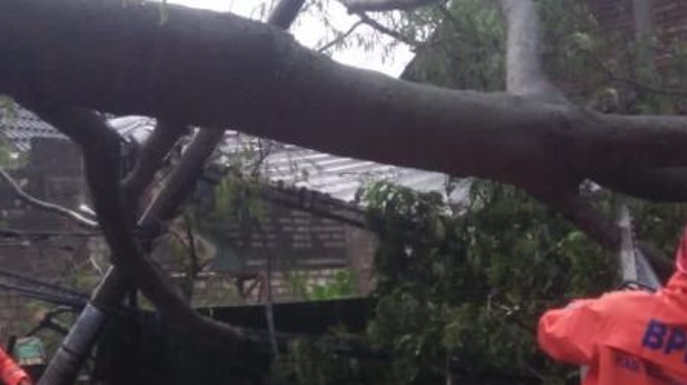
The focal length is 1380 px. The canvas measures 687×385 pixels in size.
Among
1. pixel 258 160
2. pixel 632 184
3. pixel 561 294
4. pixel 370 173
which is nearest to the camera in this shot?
pixel 632 184

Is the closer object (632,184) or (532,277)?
(632,184)

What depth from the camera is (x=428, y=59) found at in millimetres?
8101

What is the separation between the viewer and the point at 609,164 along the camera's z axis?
213 inches

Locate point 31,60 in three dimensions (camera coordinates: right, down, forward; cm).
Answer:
(-84, -35, 370)

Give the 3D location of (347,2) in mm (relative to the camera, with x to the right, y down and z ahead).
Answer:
(23, -1116, 8118)

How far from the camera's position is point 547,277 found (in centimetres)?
733

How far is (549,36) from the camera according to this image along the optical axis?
8.23 metres

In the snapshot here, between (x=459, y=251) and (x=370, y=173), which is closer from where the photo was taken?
(x=459, y=251)

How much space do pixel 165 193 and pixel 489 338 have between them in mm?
2182

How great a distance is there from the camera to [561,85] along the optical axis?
8423 millimetres

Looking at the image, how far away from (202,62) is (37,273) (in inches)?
467

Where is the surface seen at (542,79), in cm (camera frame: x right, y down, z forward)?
(85, -48, 589)

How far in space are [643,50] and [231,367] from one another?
13.0 feet

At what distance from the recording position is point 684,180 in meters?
6.07

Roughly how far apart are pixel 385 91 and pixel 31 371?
6686mm

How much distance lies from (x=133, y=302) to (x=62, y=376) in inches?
54.1

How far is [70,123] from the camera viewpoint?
4.61 m

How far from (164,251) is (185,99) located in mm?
7834

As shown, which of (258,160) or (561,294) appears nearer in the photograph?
(561,294)

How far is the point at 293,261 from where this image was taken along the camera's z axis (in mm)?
13952

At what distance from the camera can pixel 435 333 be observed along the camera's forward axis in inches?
299

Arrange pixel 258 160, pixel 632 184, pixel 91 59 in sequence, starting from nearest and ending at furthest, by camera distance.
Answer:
pixel 91 59 < pixel 632 184 < pixel 258 160
